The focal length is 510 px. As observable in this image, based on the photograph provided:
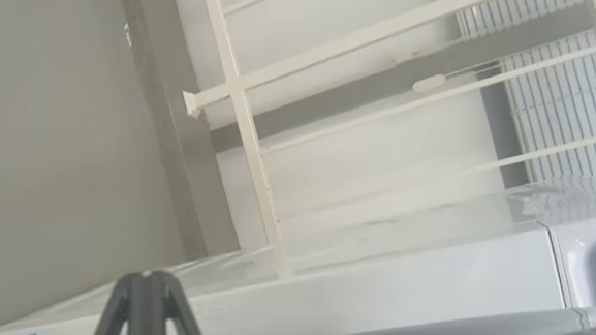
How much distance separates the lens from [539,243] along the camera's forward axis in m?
0.470

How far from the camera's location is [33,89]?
0.949 meters

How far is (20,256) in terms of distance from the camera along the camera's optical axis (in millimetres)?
765

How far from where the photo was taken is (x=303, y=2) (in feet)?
4.242

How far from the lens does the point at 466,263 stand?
1.573ft

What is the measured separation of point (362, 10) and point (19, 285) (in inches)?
37.93

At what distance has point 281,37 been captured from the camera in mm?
1307

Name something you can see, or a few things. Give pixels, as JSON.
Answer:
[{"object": "white railing", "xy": [410, 21]}]

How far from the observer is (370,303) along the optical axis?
0.494 m

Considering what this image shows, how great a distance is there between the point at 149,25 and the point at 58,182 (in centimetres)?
61.4

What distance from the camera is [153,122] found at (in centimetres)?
143.9

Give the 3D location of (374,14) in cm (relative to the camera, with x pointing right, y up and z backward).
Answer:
(16.4, 34.1, -127.1)

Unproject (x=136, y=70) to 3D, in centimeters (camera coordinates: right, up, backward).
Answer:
(-45.7, 28.4, -143.9)
